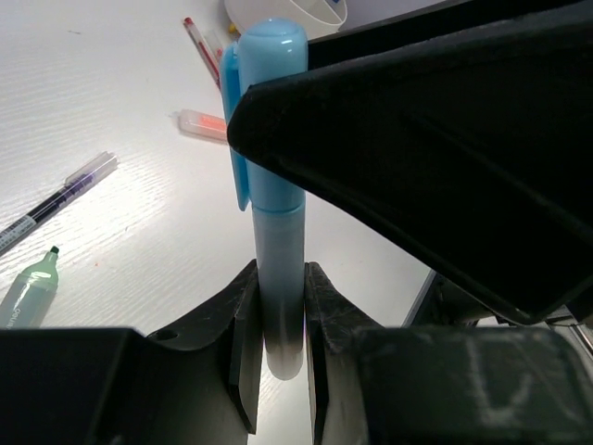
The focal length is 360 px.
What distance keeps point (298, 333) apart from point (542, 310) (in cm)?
5.3

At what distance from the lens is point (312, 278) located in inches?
4.63

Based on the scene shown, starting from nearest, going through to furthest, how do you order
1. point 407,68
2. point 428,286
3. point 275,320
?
point 407,68 → point 275,320 → point 428,286

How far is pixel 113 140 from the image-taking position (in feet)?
1.033

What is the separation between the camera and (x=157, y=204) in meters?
0.318

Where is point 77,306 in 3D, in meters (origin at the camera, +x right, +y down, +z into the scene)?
(-0.155, 0.055, 0.251)

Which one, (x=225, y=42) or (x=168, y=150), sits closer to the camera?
(x=168, y=150)

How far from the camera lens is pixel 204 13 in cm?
45.6

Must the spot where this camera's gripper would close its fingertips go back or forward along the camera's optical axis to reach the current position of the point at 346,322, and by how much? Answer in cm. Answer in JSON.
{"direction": "back", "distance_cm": 6.7}

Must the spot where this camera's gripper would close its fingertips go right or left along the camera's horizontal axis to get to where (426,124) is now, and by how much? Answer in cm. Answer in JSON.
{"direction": "right", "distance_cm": 2.9}

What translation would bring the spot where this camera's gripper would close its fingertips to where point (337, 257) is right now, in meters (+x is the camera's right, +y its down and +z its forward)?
(0.052, 0.019, 0.283)

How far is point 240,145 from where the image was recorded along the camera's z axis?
0.240 ft

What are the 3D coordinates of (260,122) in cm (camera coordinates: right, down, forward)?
(-0.7, -2.0, 7.0)

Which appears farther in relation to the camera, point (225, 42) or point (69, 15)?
point (225, 42)

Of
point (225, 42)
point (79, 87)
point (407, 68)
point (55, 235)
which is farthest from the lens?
point (225, 42)

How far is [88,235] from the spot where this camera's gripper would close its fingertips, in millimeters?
198

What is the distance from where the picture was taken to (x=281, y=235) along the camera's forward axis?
98 mm

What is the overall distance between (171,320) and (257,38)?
26.1cm

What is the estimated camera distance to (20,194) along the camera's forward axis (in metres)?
0.256

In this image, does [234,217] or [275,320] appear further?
[234,217]

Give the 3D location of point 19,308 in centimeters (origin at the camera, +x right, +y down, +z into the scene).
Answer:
(-17.3, 5.0, 22.2)

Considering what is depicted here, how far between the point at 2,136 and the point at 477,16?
0.315 meters

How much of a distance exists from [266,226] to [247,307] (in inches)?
0.86

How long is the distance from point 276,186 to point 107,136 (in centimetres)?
28.4

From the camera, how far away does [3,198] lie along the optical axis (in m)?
0.248

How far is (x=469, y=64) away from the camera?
0.059m
